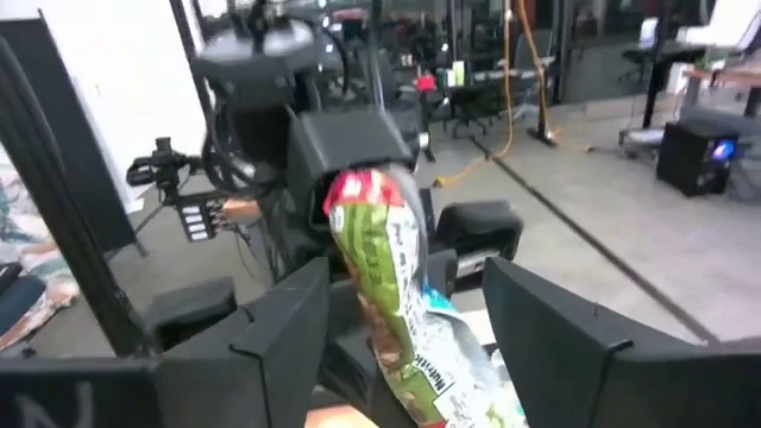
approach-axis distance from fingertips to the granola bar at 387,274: 1 cm.
